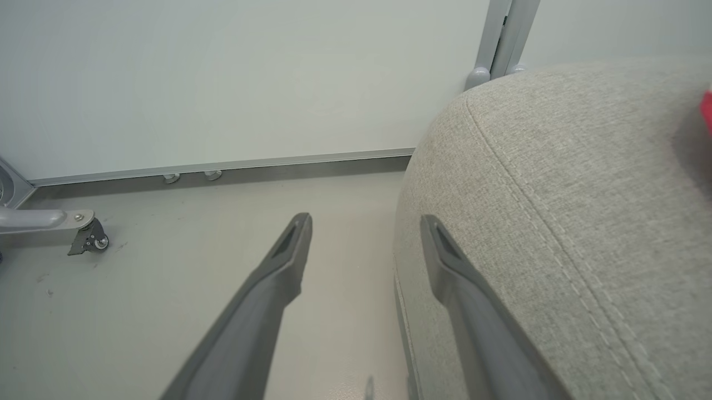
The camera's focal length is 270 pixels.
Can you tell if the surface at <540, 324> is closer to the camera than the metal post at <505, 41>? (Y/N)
Y
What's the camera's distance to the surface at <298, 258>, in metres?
approx. 0.089 m
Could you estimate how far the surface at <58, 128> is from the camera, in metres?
approx. 0.478 m
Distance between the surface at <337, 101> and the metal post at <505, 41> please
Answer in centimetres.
approx. 29.0 cm
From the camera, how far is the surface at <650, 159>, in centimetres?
approx. 12.0 cm
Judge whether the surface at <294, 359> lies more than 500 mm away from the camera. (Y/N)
N
